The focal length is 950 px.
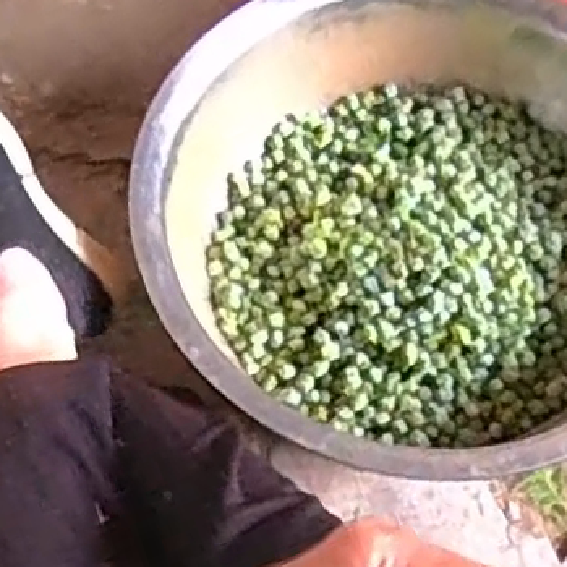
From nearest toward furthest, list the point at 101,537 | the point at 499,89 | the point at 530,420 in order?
the point at 101,537
the point at 530,420
the point at 499,89

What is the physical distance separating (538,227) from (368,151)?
167 mm

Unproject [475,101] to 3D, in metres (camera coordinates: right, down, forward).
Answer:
(0.178, -0.168, 0.902)

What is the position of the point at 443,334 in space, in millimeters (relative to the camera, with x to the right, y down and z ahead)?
(131, 42, 779)

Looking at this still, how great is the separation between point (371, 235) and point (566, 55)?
0.245 meters

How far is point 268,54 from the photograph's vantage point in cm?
87.3

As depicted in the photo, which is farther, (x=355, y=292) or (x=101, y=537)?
(x=355, y=292)

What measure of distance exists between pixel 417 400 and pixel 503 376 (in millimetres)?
73

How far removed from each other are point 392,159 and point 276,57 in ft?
0.456

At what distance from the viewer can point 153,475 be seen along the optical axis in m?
0.578

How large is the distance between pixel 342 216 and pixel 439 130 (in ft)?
0.452

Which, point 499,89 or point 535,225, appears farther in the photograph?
point 499,89

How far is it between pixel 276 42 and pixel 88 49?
21.5 centimetres

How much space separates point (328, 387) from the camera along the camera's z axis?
0.778 metres

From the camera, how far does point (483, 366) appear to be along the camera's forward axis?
2.536 feet

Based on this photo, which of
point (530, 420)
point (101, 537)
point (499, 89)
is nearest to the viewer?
point (101, 537)

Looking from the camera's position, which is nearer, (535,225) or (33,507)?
(33,507)

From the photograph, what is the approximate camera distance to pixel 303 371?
787mm

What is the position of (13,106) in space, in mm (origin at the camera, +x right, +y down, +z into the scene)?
(-263, -172, 950)

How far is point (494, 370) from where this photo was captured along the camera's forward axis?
773mm

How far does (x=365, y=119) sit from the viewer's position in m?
0.903

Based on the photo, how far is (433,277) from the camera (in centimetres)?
78.4

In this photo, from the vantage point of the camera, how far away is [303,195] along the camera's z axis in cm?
86.3
